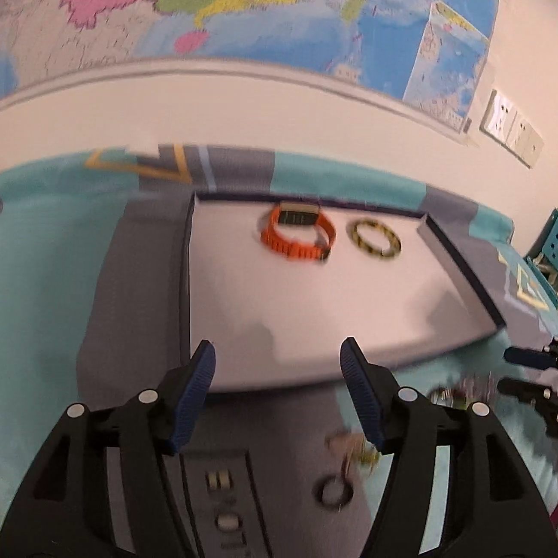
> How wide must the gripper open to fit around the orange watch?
69 mm
